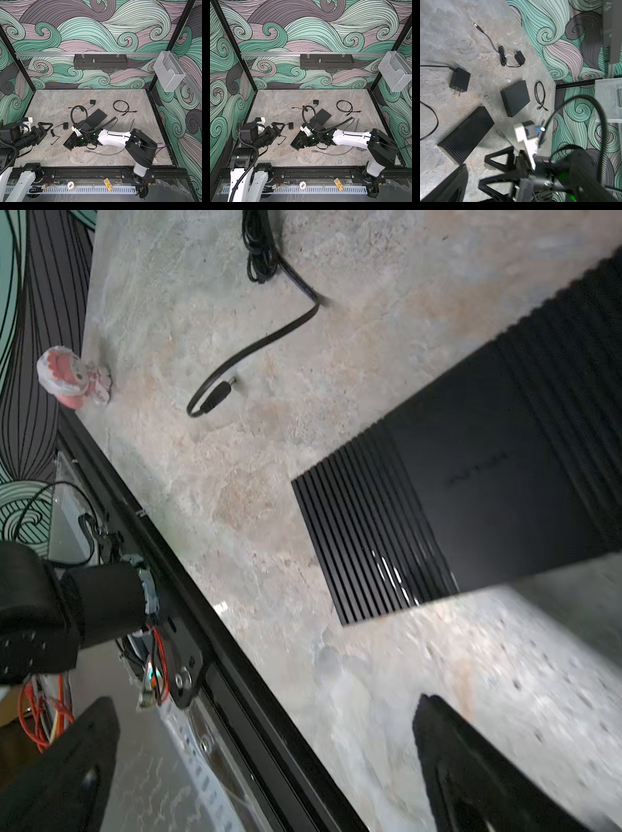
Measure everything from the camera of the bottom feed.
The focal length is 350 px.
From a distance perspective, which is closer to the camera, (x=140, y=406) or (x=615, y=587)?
(x=615, y=587)

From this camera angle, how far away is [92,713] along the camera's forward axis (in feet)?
0.259

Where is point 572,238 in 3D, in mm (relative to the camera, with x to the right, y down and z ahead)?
(81, -83, 120)

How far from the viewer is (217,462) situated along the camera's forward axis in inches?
9.34

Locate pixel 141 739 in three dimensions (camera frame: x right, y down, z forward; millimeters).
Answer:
(-177, 213, 348)

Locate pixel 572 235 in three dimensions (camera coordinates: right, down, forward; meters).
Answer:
(0.081, -0.084, 0.120)

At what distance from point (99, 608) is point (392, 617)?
0.217 m

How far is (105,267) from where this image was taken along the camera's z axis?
0.323 meters

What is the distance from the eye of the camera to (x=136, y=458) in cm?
31.3

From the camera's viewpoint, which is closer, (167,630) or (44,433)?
(167,630)

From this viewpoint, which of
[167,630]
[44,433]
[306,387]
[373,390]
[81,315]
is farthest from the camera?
[44,433]

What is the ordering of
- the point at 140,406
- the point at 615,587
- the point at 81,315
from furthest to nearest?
1. the point at 81,315
2. the point at 140,406
3. the point at 615,587

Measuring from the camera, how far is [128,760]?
37.7 cm

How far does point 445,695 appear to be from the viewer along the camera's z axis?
0.157m

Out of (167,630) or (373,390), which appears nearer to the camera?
(373,390)

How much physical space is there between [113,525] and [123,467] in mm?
57

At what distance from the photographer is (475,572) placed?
0.120 meters

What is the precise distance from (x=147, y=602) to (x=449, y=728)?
261 mm

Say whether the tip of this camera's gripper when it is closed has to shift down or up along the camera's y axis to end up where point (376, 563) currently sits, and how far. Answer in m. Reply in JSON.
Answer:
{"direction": "up", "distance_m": 0.034}

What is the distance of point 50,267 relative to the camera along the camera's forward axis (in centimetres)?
36.0

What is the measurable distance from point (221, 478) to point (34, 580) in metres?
0.143

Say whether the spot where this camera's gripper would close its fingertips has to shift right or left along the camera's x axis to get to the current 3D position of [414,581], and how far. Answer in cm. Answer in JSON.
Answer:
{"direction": "right", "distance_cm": 5.0}

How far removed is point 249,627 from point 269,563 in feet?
0.158

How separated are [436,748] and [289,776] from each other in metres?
0.172

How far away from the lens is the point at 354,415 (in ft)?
0.560

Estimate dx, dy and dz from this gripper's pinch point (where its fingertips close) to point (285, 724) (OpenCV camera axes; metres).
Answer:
(-0.003, 0.070, 0.126)

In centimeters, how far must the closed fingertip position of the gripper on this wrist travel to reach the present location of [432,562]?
7.3
